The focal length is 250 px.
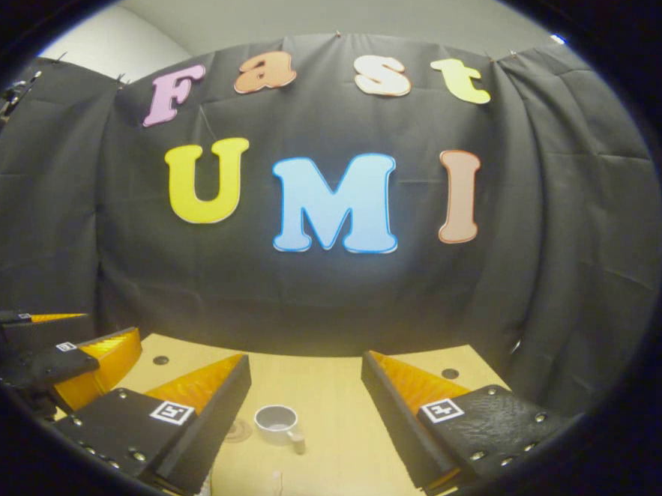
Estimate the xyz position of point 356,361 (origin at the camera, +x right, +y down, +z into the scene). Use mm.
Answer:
(82, 379, 639)

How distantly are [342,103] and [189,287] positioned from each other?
35.29 inches

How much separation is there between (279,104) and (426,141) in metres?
0.507

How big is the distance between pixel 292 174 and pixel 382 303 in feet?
1.675

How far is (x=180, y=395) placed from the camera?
0.239 feet

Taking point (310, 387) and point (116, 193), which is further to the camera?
point (116, 193)

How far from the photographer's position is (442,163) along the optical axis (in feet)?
2.141

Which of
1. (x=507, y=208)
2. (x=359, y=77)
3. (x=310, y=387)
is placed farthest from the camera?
(x=359, y=77)

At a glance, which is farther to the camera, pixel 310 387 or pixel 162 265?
pixel 162 265

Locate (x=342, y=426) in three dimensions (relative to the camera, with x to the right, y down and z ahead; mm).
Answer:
(36, 435, 383)

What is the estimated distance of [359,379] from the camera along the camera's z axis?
21.85 inches

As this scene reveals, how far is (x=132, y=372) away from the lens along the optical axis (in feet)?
1.370

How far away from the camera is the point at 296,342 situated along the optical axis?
73.7 cm

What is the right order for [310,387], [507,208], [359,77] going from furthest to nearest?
1. [359,77]
2. [507,208]
3. [310,387]

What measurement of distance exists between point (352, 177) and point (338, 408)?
2.244 ft

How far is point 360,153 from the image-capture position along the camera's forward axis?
0.668 m

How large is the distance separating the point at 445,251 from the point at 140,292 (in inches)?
44.67

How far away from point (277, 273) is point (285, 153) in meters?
0.420

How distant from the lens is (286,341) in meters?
0.740

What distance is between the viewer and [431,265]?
2.233 feet

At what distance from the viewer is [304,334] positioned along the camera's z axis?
73.2 centimetres

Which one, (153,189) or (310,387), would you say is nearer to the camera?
(310,387)

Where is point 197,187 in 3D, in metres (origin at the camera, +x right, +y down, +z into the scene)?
(-0.445, -0.232, 0.700)
